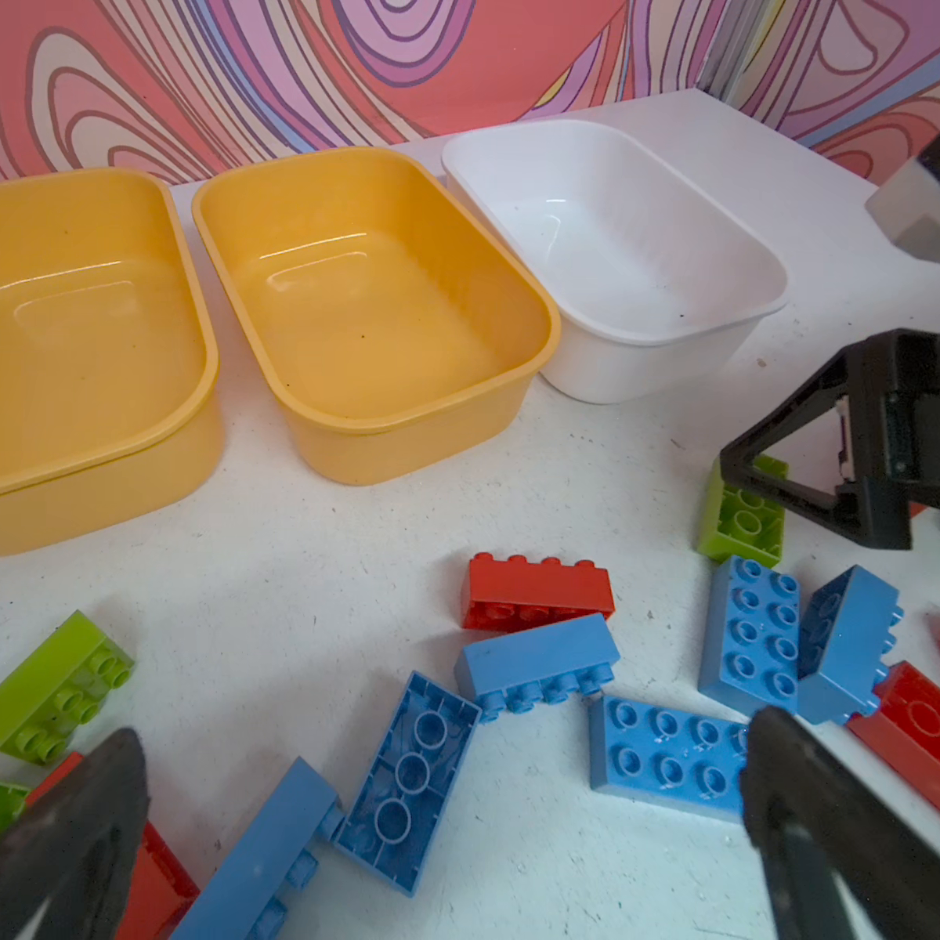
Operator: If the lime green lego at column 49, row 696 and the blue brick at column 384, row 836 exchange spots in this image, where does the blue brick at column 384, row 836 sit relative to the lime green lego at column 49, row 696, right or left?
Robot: left
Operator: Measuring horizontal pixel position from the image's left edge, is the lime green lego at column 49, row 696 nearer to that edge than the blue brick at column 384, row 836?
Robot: yes
